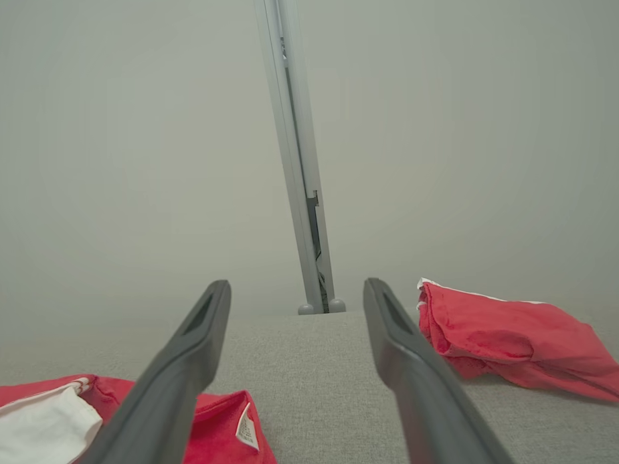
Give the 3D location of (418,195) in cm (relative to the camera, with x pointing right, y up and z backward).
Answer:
(22.0, 7.2, -68.7)

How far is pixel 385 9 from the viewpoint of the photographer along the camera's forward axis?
1.987ft

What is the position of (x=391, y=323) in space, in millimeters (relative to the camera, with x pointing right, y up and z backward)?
(21, -24, -85)

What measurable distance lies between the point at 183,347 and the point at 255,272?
2.260 feet

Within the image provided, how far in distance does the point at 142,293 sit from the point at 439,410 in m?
0.86

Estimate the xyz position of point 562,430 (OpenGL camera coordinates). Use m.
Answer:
(0.187, -0.147, -0.234)

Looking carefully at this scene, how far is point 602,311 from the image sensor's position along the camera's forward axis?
394 millimetres

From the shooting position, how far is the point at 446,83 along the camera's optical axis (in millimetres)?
629

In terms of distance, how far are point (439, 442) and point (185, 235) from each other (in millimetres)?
750

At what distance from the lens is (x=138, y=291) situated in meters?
0.79

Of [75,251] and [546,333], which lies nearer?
[546,333]

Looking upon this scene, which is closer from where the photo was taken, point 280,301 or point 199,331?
point 199,331

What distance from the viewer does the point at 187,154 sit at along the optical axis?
69.4cm

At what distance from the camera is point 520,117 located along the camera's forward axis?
0.63 metres

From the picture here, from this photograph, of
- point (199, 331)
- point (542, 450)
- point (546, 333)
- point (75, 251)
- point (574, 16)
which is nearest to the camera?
point (199, 331)

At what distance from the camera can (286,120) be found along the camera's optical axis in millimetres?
668

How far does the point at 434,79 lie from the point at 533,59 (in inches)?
6.56

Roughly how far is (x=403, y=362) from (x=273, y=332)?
378mm

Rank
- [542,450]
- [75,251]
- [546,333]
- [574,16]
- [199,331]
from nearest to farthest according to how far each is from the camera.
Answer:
1. [199,331]
2. [542,450]
3. [546,333]
4. [574,16]
5. [75,251]

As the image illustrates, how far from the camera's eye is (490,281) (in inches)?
28.39

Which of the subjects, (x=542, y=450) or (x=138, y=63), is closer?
(x=542, y=450)

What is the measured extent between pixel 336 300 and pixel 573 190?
20.40 inches

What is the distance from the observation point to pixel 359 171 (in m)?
0.69
